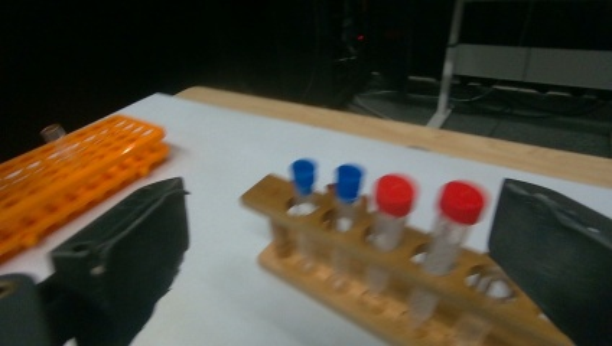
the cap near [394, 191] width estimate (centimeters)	1.7
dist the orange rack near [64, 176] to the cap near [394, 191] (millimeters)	375
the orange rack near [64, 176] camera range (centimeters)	35.3
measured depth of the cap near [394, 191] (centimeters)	15.1
